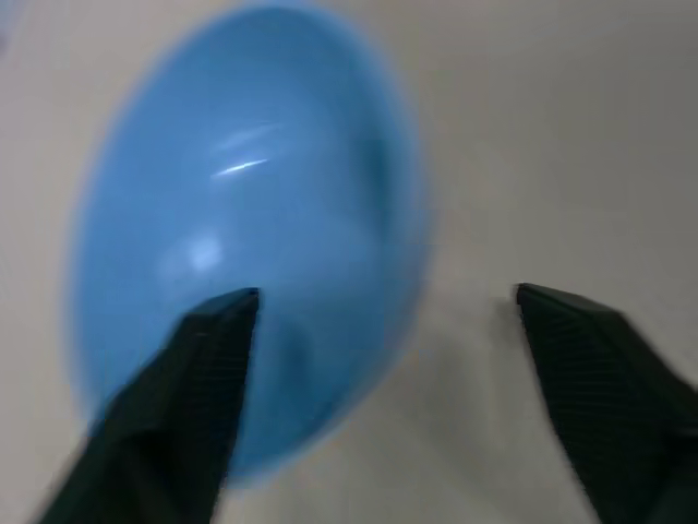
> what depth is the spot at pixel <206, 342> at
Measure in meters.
0.073 meters
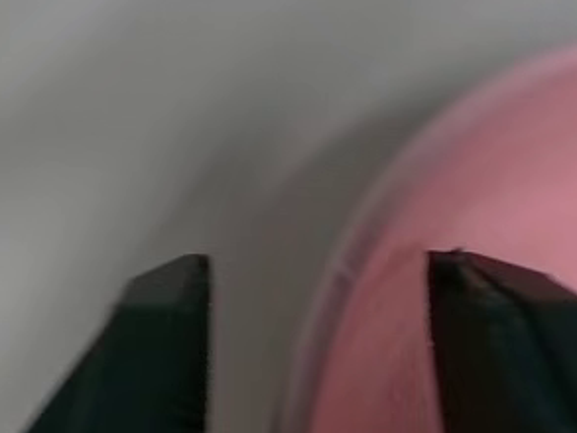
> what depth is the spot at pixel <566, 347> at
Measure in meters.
0.072 meters
